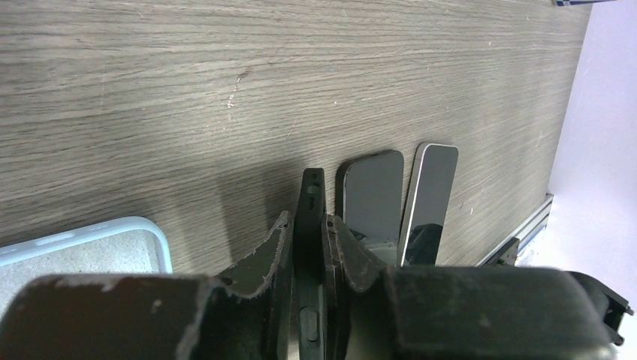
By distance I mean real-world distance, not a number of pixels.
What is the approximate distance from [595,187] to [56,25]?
817 mm

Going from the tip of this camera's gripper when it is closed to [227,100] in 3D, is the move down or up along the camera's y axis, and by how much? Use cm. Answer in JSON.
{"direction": "up", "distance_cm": 5.8}

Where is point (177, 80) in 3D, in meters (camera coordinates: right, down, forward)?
(-0.062, -0.044, 0.142)

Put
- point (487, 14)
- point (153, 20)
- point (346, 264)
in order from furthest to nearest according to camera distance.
point (487, 14) → point (153, 20) → point (346, 264)

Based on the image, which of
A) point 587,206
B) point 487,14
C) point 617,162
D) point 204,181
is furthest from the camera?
point 587,206

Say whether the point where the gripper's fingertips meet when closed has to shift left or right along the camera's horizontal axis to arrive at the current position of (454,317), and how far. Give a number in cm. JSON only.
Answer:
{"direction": "right", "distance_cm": 1.6}

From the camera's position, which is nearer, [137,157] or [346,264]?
[346,264]

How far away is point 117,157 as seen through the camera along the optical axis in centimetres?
13.4

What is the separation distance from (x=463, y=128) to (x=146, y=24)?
29.9 cm

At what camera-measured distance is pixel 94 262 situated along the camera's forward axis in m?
0.13

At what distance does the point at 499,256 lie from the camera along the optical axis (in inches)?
20.24

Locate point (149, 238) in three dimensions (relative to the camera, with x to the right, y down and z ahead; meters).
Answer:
(-0.077, 0.026, 0.147)

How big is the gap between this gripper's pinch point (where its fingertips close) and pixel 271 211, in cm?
5.1

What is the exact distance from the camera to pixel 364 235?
0.25 m

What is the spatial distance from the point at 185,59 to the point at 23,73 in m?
0.06

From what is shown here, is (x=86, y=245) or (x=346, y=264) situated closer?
(x=346, y=264)

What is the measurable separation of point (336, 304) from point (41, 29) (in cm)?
13.2

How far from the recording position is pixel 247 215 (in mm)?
184

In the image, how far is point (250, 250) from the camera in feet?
0.62

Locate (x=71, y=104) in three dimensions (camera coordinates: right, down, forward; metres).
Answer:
(-0.092, -0.028, 0.119)

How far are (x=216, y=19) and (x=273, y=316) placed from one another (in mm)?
133

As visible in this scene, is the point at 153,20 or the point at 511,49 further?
the point at 511,49

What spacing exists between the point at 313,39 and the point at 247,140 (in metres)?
0.07

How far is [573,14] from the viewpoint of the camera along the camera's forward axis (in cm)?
48.2

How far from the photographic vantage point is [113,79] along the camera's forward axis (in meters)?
0.13

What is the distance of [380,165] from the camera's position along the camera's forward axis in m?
0.24

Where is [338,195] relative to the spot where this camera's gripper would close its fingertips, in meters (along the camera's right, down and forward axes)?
(0.017, -0.008, 0.077)
